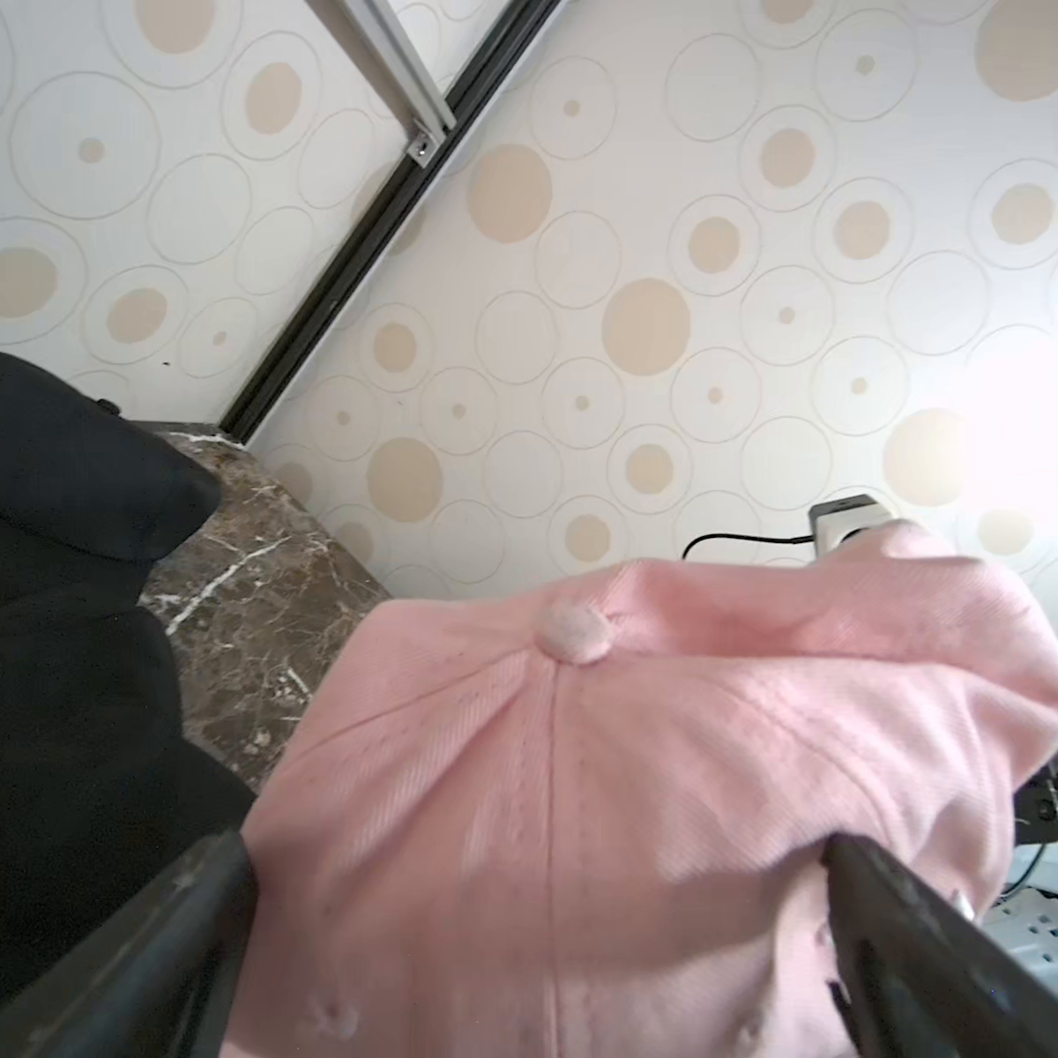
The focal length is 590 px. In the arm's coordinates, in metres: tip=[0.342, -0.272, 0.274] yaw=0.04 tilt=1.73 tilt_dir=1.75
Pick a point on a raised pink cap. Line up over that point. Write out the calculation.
Raised pink cap: at (658, 778)
Going straight down, the gripper lands at: (535, 860)
Error right in the image ~ 0.004 m
Error up in the image ~ -0.002 m
Image right, in the arm's axes = (cos(yaw), sin(yaw)) = (cos(0.04), sin(0.04)) = (0.999, 0.040)
Image up, in the arm's axes = (-sin(yaw), cos(yaw)) = (-0.040, 0.999)
Move = error right * image right + error up * image up = 0.004 * (0.999, 0.040) + (-0.002) * (-0.040, 0.999) = (0.004, -0.002) m
Goal = tip + move = (0.342, -0.272) + (0.004, -0.002) = (0.346, -0.274) m
Distance to move = sqrt(0.004**2 + (-0.002)**2) = 0.004 m
Lined up before the move (within 0.02 m)? 0.004 < 0.02, so yes
